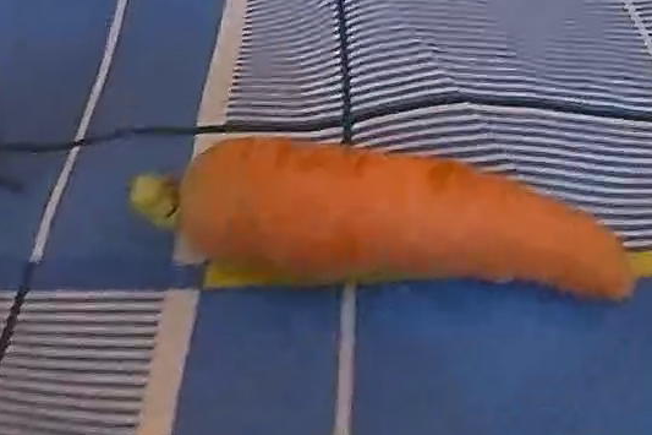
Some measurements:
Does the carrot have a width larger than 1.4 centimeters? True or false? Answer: true
